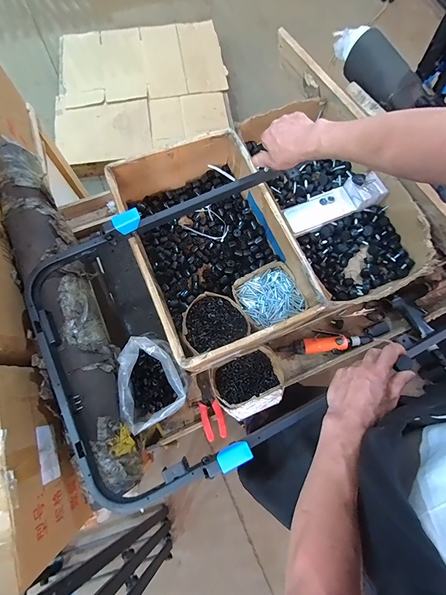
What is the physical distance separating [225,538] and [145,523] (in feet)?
1.228

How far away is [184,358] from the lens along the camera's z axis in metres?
0.578

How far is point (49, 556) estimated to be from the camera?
0.502 metres

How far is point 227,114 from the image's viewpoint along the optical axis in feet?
5.696

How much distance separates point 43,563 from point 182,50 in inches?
95.16

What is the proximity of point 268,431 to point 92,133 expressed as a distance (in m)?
1.845

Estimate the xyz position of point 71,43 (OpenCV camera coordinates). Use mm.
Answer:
(-957, -1604, 1828)

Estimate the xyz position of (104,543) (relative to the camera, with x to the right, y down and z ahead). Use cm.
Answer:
(-49.4, 102.4, 120.4)

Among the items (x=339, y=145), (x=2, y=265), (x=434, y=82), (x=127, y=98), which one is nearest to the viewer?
(x=339, y=145)

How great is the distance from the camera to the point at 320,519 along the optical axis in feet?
1.179

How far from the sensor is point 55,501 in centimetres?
53.7

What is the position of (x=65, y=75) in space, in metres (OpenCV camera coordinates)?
(-0.963, -1.355, 1.770)

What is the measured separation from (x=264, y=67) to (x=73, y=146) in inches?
52.00

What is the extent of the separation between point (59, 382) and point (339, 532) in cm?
48.4

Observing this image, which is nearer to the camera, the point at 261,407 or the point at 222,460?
the point at 222,460

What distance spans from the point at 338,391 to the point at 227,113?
177.0 centimetres

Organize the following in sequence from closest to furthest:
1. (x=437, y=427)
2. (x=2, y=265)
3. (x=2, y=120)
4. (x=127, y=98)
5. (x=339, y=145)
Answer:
(x=437, y=427)
(x=339, y=145)
(x=2, y=265)
(x=2, y=120)
(x=127, y=98)

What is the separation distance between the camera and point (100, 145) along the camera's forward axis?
1.652 m

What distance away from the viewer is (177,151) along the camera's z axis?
737mm

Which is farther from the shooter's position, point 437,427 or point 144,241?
point 144,241

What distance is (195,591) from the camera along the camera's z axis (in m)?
1.159

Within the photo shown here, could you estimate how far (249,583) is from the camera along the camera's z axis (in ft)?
3.818

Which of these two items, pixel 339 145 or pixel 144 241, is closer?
pixel 339 145
